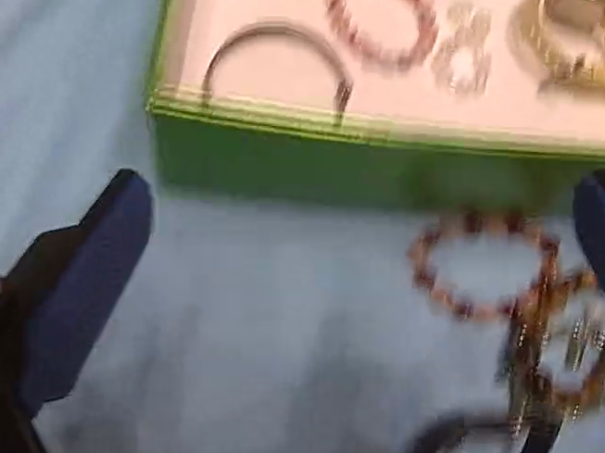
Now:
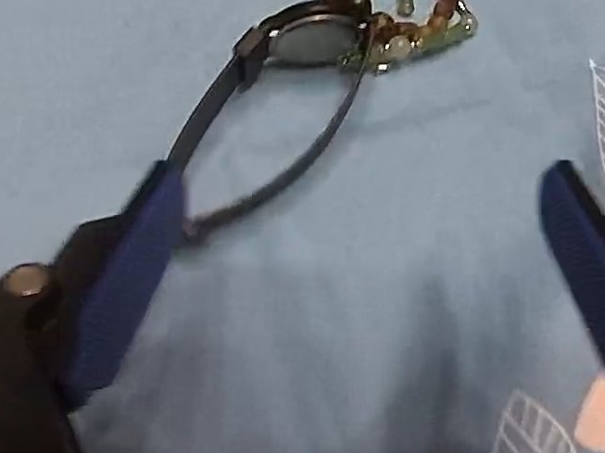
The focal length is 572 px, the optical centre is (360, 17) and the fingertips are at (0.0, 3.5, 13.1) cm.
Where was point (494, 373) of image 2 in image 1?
out of view
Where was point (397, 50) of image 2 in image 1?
[553, 408]
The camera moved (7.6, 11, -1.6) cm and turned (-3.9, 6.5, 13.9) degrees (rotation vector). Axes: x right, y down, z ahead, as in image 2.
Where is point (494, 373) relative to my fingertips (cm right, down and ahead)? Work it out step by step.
Match in image 1: out of view, so can't triangulate
Estimated depth ~ 14.4 cm
Right of the camera ~ 4.0 cm
Down from the camera ~ 10.7 cm
From the fingertips = (right, down, depth) - fingertips = (4.0, 10.7, 14.4) - (0.0, 3.5, 13.1) = (4.0, 7.2, 1.3) cm
Between the fingers? no
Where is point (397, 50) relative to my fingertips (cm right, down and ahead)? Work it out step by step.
Match in image 1: (553, 408)
Lens distortion: too large to triangulate
Estimated depth ~ 20.1 cm
Right of the camera = (x - centre x) * depth / focal length = (397 - 360) * 20.1 / 572 = 1.3 cm
Down from the camera = (y - centre y) * depth / focal length = (50 - 17) * 20.1 / 572 = 1.2 cm
From the fingertips = (right, down, depth) - fingertips = (1.3, 1.2, 20.1) - (0.0, 3.5, 13.1) = (1.3, -2.3, 7.0) cm
Between the fingers? no
